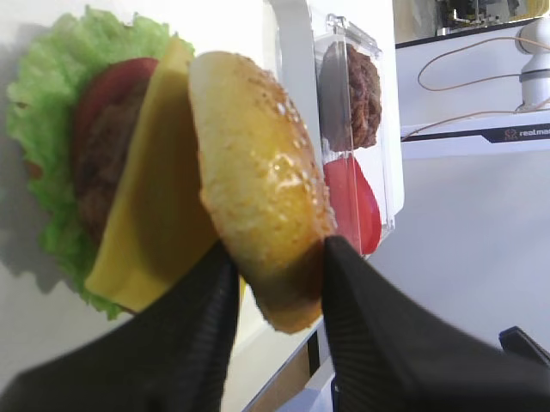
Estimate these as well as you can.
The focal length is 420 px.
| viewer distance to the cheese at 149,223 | 12.0 centimetres. |
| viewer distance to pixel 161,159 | 12.6 centimetres. |
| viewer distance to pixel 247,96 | 10.8 centimetres. |
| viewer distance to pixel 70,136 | 13.1 centimetres. |
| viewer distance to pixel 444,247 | 159.2 centimetres. |
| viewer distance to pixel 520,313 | 149.7 centimetres. |
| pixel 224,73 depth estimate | 11.1 centimetres. |
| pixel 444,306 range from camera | 161.0 centimetres. |
